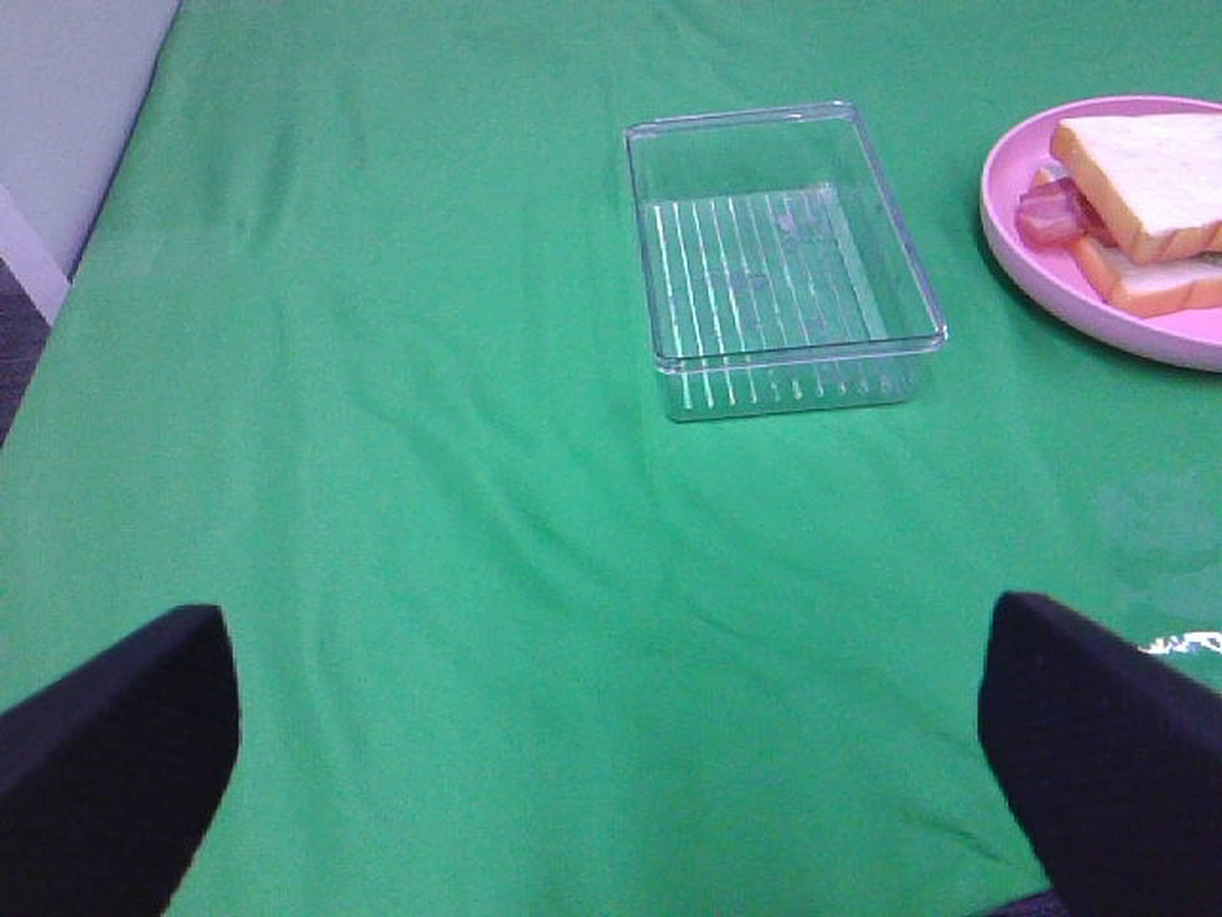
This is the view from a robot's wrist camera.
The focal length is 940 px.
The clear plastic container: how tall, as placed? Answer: 4.6 cm
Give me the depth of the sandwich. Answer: 47.5 cm
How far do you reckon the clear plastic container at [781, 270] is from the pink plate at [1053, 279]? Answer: 13.6 cm
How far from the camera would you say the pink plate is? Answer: 46.7 cm
